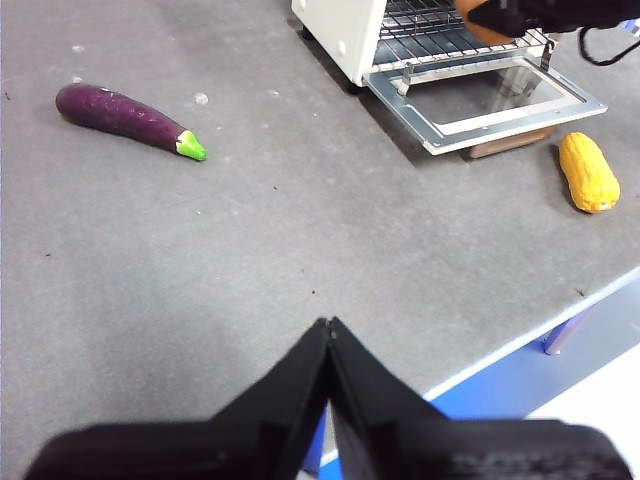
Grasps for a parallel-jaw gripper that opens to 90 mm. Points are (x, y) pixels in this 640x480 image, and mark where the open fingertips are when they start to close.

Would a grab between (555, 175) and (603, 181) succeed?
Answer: Yes

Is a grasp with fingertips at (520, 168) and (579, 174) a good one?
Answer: No

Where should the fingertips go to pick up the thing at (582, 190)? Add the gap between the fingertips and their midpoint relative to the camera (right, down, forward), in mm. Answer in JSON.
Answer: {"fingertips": [[555, 183], [617, 205]], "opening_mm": 74, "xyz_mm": [305, -54, 537]}

